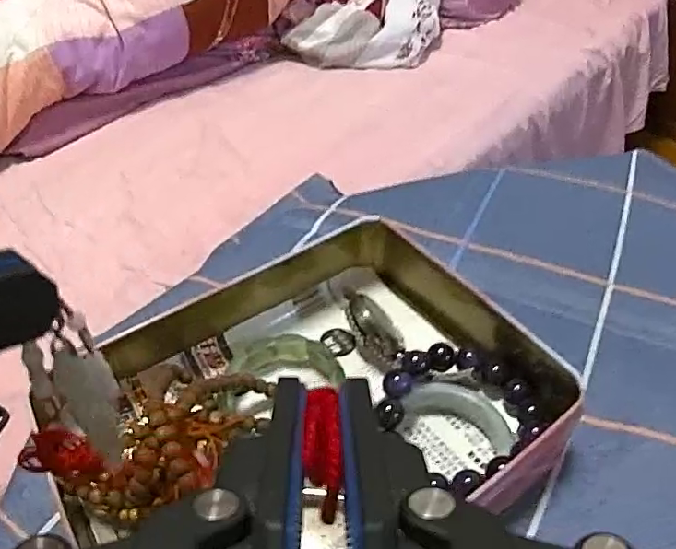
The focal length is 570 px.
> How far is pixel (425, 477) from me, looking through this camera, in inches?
Approx. 4 inches.
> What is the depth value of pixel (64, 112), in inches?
Approx. 32 inches.
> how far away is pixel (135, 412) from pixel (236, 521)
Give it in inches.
Approx. 8 inches.
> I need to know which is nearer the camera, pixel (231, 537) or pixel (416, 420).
Pixel (231, 537).
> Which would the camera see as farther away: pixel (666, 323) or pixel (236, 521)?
Pixel (666, 323).
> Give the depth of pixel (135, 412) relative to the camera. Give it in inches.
Approx. 10 inches.
